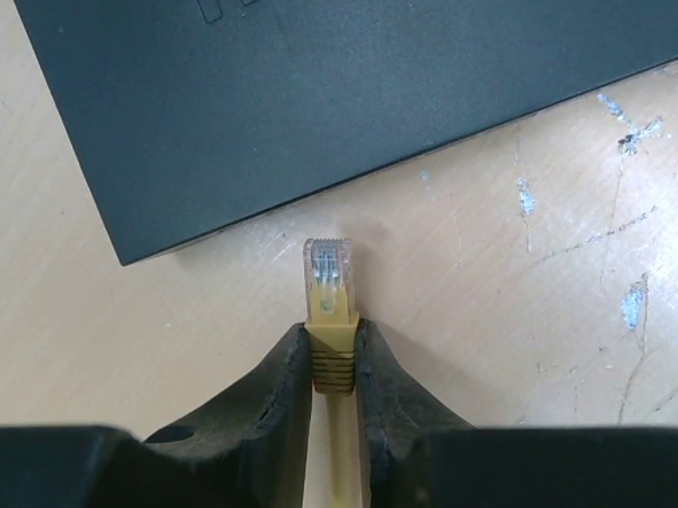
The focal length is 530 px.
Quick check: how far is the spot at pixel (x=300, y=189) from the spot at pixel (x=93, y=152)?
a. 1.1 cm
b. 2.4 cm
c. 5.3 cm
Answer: c. 5.3 cm
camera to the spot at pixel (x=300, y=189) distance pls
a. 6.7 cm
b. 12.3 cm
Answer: b. 12.3 cm
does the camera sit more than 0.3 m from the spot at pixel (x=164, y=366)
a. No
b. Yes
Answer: a. No
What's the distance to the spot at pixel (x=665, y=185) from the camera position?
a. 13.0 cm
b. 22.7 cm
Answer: a. 13.0 cm
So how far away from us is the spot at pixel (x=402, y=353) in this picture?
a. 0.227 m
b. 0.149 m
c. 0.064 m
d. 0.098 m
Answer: b. 0.149 m
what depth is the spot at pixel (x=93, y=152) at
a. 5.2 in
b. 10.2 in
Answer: a. 5.2 in
